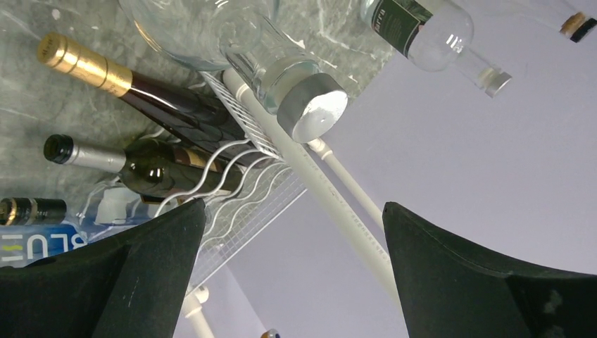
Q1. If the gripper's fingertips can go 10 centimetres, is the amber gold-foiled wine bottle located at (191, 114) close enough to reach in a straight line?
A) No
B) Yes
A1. A) No

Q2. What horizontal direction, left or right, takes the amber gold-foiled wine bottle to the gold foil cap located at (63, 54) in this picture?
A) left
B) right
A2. A) left

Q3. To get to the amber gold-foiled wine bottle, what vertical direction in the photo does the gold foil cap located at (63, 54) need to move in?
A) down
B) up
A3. A) down

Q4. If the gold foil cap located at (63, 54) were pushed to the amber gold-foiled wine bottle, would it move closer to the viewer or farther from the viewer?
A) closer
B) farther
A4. B) farther

